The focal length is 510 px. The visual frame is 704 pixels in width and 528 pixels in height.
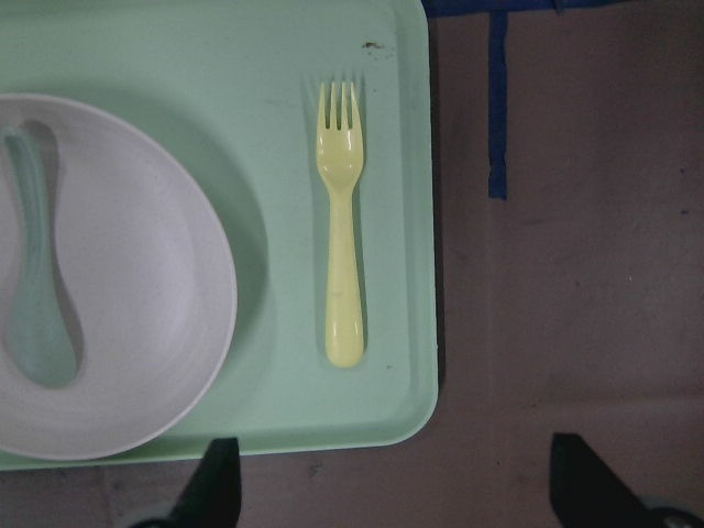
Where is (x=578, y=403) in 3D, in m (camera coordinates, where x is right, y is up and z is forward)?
(0.139, -0.085, 0.317)

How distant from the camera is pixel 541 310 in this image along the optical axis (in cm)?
30.3

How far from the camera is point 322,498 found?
1.064 ft

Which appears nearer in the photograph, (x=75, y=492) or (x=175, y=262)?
(x=175, y=262)

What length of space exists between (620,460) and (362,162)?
0.251m

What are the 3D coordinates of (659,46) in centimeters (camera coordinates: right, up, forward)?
(16.6, 11.9, 27.5)

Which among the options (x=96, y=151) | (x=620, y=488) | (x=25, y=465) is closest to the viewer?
(x=620, y=488)

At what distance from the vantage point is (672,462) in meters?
0.328

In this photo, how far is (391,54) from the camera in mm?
271

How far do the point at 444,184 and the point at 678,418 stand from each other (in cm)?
21.3

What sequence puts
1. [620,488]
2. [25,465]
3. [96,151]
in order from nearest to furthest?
1. [620,488]
2. [96,151]
3. [25,465]

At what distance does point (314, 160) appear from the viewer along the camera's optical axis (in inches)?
11.10

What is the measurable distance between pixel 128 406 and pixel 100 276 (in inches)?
3.15

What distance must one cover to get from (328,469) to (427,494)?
6.6 cm

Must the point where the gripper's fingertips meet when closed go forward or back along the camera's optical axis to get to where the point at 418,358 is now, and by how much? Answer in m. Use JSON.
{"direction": "forward", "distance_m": 0.146}

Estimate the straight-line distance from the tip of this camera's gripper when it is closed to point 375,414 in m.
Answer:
0.157

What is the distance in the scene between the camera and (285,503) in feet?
1.063

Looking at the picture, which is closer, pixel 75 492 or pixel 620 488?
pixel 620 488

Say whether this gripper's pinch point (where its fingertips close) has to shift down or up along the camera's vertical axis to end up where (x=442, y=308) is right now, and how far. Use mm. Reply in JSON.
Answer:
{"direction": "up", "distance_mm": 33}

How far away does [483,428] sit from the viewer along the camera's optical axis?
0.318m

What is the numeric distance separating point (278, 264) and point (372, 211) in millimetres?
61

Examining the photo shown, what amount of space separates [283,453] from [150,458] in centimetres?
7.9

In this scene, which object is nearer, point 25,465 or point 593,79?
point 593,79

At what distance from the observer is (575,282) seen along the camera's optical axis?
11.81 inches

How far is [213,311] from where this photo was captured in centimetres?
29.1

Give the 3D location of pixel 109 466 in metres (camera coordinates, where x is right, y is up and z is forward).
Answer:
(-0.151, -0.125, 0.316)

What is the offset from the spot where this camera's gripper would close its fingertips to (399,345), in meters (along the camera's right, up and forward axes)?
(0.015, 0.010, 0.144)
